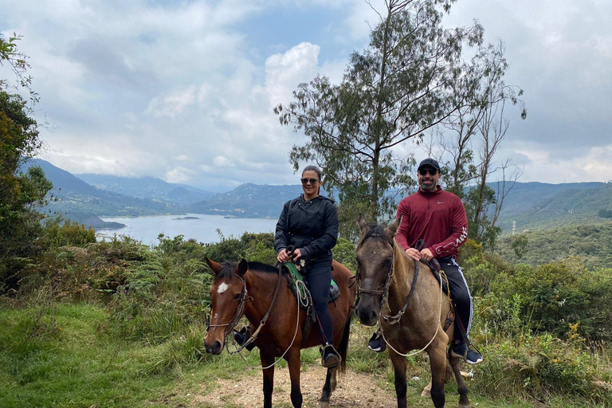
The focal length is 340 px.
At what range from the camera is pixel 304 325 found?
364 cm

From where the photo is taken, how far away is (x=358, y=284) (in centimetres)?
288

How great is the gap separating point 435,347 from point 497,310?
348cm

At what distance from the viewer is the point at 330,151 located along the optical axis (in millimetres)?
24172

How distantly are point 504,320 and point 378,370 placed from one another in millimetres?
2652

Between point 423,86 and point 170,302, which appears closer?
point 170,302

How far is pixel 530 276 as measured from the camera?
306 inches

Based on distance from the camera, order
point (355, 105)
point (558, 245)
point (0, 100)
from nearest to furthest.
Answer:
point (0, 100)
point (355, 105)
point (558, 245)

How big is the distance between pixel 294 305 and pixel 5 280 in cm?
859

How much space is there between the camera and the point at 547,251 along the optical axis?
33406 mm

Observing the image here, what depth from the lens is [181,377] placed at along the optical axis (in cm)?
518

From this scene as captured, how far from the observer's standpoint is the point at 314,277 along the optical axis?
12.3ft

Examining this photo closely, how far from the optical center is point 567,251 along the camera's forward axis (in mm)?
31672

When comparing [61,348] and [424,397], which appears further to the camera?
[61,348]

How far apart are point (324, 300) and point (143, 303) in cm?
548

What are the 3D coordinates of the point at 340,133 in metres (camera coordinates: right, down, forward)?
(2.38, -4.84, 23.56)

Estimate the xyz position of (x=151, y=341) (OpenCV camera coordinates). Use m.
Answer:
(-2.94, 2.60, 6.50)

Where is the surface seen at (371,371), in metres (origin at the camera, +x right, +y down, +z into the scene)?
(1.04, 2.67, 5.45)

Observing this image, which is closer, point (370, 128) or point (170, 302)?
point (170, 302)

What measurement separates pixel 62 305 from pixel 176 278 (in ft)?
7.73

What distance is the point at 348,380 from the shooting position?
5.15 meters

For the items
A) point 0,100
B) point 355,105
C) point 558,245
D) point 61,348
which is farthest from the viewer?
point 558,245

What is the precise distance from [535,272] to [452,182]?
19268 mm
